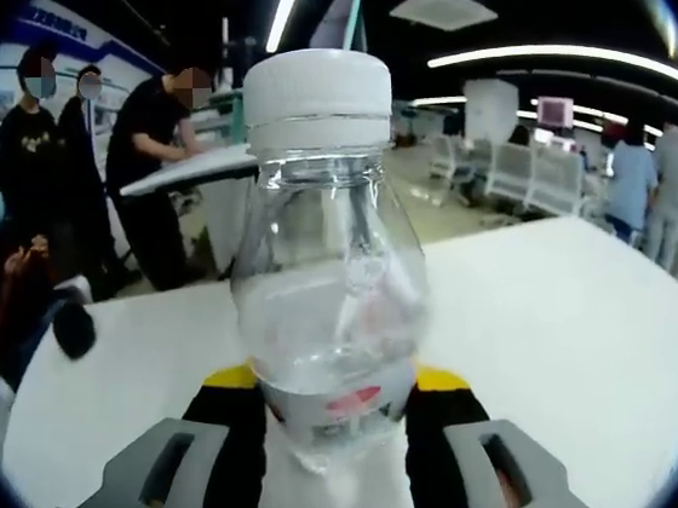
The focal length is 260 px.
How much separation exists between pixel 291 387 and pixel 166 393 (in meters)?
0.170

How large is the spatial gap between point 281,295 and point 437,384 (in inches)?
2.73

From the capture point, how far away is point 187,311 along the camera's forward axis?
0.242 metres

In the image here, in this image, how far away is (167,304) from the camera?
0.251 metres

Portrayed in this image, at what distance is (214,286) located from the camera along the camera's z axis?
28.5 cm

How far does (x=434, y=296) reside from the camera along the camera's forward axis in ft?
0.845

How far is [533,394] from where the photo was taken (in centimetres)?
13.4

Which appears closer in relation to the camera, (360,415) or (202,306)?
(360,415)

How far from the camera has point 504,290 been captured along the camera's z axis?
10.11 inches

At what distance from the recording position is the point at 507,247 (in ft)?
1.167

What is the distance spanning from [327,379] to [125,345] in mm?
259

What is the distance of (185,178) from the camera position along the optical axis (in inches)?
8.80

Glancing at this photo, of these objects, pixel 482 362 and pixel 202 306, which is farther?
pixel 202 306

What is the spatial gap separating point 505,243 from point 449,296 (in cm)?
20.2

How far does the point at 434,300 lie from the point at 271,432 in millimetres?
198

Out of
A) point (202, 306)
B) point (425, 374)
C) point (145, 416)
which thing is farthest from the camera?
point (202, 306)

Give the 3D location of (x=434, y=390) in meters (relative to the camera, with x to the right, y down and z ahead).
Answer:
(0.035, 0.050, 0.080)

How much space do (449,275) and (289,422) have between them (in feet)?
0.893

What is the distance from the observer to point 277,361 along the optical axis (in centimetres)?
6.2

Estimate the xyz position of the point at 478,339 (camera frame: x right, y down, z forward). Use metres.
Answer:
(0.126, 0.076, 0.198)

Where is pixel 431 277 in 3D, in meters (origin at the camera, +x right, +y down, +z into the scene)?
(0.110, 0.028, 0.291)

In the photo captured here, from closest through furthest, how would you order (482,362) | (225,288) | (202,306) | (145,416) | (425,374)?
(425,374), (145,416), (482,362), (202,306), (225,288)

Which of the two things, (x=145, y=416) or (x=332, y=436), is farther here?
(x=145, y=416)
